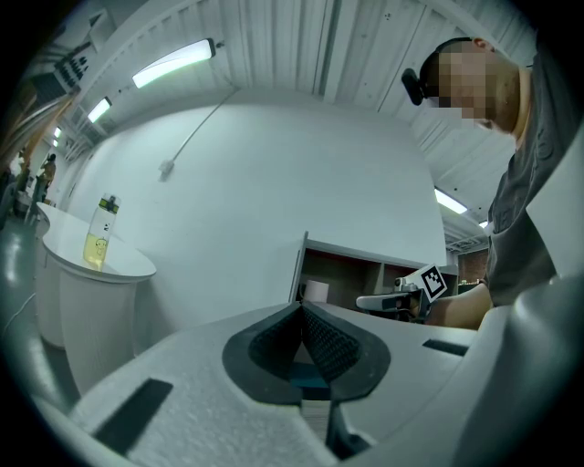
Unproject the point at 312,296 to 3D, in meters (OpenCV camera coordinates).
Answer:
(0.063, 0.224, 0.456)

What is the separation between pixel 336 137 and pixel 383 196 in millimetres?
525

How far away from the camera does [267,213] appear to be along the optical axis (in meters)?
0.641

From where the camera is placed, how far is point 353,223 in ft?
2.131

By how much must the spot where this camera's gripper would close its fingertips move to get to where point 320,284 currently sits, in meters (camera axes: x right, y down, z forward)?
(0.086, 0.129, 0.361)

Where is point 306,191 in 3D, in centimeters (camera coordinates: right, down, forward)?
(6.0, -21.6, 68.5)

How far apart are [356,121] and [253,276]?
4.517 feet

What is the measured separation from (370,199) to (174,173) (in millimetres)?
1222

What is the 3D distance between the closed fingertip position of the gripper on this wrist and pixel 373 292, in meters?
0.490

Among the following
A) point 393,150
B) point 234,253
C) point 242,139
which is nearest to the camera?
point 234,253

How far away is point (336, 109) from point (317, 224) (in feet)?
3.730

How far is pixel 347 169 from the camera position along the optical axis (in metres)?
0.745

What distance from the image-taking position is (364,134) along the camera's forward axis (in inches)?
34.26

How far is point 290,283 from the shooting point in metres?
0.558

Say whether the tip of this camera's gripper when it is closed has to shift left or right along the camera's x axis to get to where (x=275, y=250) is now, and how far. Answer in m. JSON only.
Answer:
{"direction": "left", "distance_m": 0.092}

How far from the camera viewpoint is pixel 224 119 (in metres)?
0.856

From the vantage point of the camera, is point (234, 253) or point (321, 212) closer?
point (234, 253)

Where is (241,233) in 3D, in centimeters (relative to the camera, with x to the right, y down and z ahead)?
(-24.4, -0.1, 60.9)

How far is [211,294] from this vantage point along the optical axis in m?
0.527

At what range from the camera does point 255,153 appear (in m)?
0.746

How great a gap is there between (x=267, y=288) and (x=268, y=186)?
1.619 ft

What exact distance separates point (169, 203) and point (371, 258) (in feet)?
3.486

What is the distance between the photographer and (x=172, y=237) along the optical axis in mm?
583

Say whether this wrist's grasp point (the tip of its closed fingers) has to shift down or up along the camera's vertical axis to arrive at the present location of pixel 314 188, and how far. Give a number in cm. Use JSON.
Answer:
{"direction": "up", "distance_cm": 28.7}

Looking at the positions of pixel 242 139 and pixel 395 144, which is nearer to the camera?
pixel 242 139

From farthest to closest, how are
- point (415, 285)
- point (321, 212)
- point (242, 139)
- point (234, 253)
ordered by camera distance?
point (242, 139) → point (321, 212) → point (234, 253) → point (415, 285)

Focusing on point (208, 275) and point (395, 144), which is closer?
point (208, 275)
